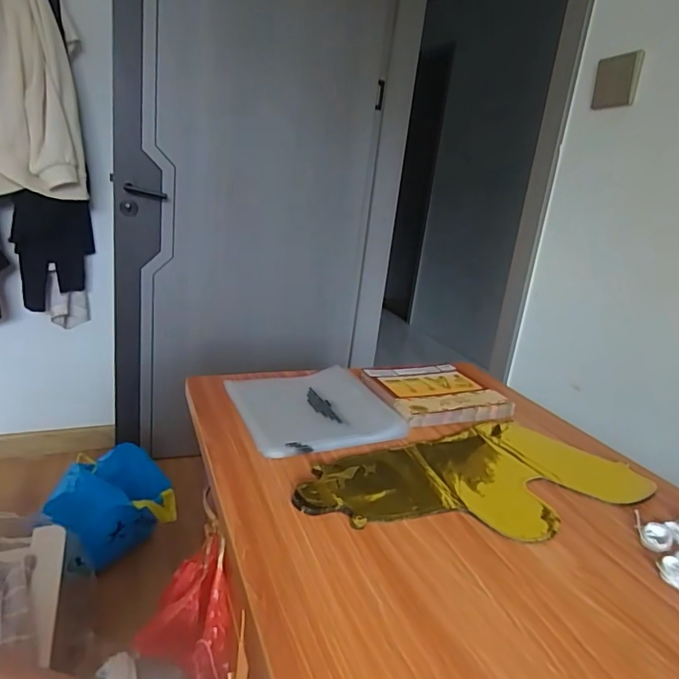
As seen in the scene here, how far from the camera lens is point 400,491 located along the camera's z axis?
54.0 centimetres

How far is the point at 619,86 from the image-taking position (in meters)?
0.817

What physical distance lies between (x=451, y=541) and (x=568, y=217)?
81.4cm

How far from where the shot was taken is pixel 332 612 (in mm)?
387

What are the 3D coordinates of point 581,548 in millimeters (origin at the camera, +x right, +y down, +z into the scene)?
(243, 209, 490)

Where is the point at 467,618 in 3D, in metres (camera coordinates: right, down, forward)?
(0.104, 0.225, 0.399)

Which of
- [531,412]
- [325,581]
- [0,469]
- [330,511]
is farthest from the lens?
[0,469]

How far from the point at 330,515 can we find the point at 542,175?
34.84 inches

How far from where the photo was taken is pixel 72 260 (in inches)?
61.93

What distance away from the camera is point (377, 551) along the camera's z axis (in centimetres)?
45.5

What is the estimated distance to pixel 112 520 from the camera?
1292mm

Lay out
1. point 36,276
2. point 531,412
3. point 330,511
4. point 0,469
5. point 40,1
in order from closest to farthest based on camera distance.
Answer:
point 330,511
point 531,412
point 40,1
point 36,276
point 0,469

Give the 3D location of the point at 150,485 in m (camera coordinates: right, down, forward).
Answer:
(-0.519, 0.399, 1.353)

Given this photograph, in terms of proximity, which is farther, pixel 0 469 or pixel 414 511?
pixel 0 469

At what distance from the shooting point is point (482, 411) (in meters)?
0.738

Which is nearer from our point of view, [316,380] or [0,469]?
[316,380]

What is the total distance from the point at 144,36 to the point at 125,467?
146.9cm

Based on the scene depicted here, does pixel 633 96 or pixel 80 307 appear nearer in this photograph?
pixel 633 96

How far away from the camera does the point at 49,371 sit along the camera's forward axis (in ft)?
5.845

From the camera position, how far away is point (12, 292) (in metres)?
1.499

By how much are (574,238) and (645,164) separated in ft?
0.627

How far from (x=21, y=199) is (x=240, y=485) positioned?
4.153ft

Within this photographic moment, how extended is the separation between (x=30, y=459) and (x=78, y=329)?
487 millimetres
